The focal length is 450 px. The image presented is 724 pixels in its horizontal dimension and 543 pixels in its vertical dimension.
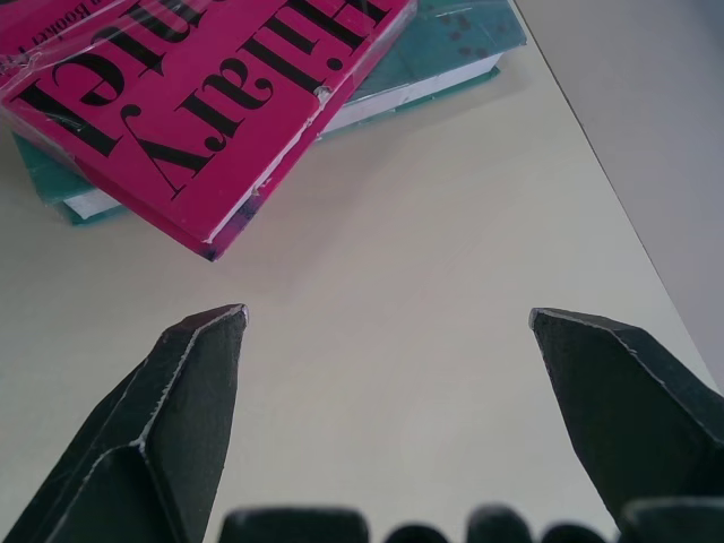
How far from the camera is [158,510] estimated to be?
0.062 m

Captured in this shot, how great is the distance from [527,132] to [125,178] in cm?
22.1

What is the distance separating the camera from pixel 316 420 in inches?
8.27

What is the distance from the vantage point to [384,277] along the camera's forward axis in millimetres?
231

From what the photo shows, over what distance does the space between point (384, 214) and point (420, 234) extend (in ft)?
0.073

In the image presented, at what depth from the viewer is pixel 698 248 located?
0.914ft

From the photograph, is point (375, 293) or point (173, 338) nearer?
point (173, 338)

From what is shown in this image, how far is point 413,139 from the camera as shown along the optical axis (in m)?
0.249

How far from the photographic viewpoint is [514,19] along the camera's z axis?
244 mm

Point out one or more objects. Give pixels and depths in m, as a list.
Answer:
- teal book (451,58): 0.230 m

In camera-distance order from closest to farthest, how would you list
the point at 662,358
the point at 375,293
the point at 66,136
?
the point at 662,358, the point at 66,136, the point at 375,293

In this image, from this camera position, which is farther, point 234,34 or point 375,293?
point 375,293

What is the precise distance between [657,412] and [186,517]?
2.86 inches

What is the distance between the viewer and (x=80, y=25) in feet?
0.532

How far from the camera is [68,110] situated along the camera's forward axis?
0.152 metres

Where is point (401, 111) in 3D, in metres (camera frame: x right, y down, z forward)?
(0.024, -0.090, 0.250)

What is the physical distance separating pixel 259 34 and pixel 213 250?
9.0cm

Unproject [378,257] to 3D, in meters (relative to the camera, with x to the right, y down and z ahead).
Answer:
(0.011, -0.007, 0.232)
